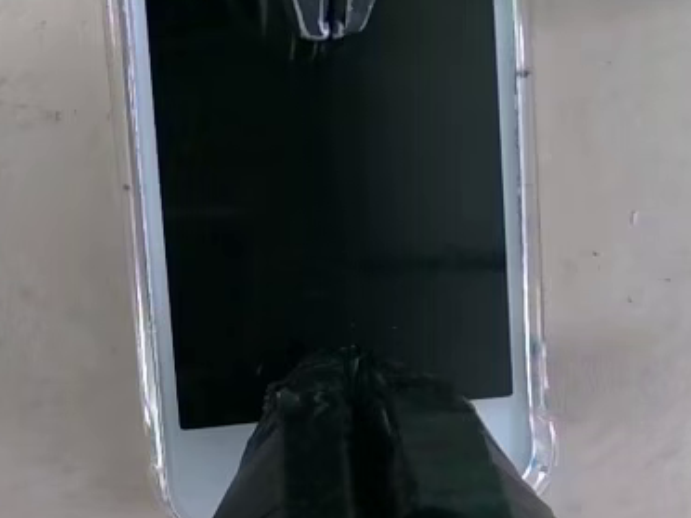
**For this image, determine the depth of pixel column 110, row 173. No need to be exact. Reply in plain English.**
Seen from the camera, pixel column 110, row 173 lies at a depth of 0.10 meters.

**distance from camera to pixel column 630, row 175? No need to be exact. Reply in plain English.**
Measured from the camera, pixel column 630, row 175 is 0.13 meters away.

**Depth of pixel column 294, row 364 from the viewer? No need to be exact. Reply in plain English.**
The camera is separated from pixel column 294, row 364 by 0.10 meters.

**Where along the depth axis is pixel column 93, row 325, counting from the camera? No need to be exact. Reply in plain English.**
The depth of pixel column 93, row 325 is 0.10 meters.

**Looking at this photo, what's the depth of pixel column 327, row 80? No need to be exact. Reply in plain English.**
The z-distance from the camera to pixel column 327, row 80 is 0.10 meters.

